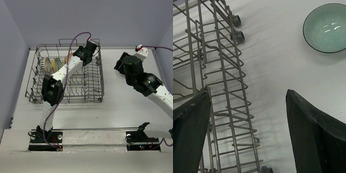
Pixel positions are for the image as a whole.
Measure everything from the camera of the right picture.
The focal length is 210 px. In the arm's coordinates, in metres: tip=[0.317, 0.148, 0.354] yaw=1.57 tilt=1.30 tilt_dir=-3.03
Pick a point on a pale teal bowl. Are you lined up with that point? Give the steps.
Pale teal bowl: at (332, 28)
Where the gripper would land, going straight down: (311, 136)
Offset right in the image ≈ 0.073 m
Offset up in the image ≈ 0.225 m
Image right, in the arm's axes = (cos(yaw), sin(yaw)) = (cos(1.57), sin(1.57)) = (0.001, 1.000)
Image up, in the arm's axes = (-sin(yaw), cos(yaw)) = (-1.000, 0.001)
Move = offset right * image right + offset up * image up = 0.073 * (0.001, 1.000) + 0.225 * (-1.000, 0.001) = (-0.225, 0.073) m
Target = tip + move = (0.317, 0.148) + (-0.225, 0.073) = (0.092, 0.221) m
Distance to move = sqrt((-0.225)^2 + 0.073^2) = 0.237 m
Lined up (within 0.02 m)? 0.237 >= 0.02, so no
